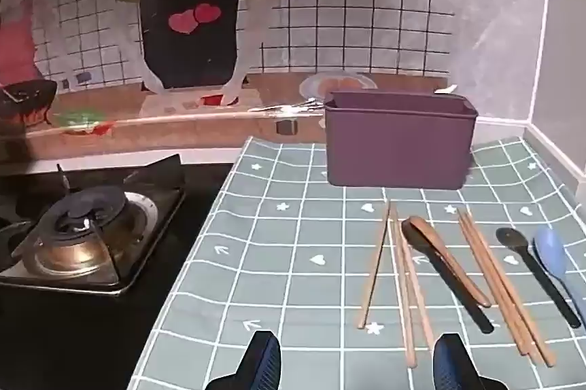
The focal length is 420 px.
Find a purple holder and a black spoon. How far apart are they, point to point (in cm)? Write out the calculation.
Purple holder: at (385, 139), depth ≈ 50.2 cm
Black spoon: at (509, 237), depth ≈ 44.7 cm
Difference across the image ≈ 18.1 cm
Depth difference = 50.2 - 44.7 = 5.5 cm
Distance = √(difference across the image² + depth difference²) = √(18.1² + 5.5²) = 18.9 cm
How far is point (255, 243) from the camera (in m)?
0.43
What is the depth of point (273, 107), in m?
0.62
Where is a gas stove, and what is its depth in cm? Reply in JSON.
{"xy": [30, 287], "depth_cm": 34.0}
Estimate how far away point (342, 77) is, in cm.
60.2
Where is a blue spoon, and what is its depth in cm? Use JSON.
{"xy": [547, 243], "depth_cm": 40.8}
